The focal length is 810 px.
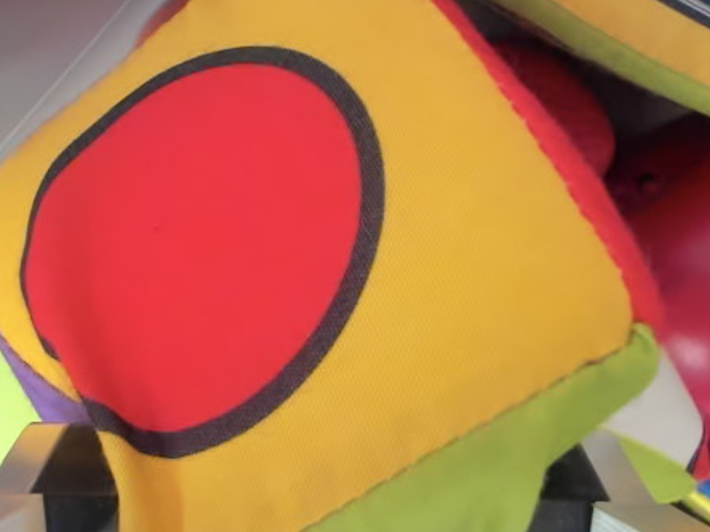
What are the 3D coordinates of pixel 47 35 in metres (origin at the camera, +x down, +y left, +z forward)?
(-0.044, 0.059, 0.153)

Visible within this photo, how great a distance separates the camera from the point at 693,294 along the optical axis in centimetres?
17.3

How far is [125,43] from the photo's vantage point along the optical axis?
0.182 meters

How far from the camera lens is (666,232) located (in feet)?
0.588

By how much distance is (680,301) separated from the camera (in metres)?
0.175

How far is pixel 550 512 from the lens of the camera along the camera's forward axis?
0.315ft

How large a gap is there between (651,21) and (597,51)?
0.037 feet

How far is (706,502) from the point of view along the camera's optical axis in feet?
0.576

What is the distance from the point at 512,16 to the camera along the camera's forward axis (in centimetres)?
15.5

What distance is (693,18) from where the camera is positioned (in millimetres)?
128

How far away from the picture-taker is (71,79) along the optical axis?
17.9cm

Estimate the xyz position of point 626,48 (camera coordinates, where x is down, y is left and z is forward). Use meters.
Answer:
(-0.035, -0.043, 0.129)

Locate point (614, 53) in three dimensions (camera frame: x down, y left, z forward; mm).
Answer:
(-35, -42, 133)
